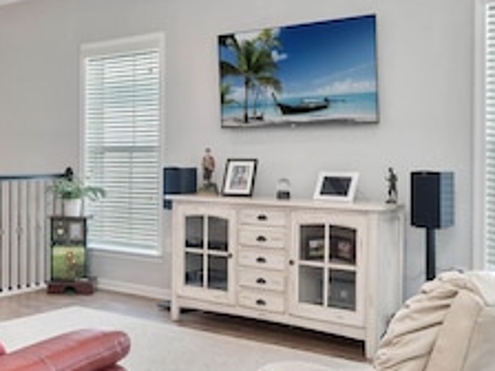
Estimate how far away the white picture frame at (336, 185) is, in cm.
470.9
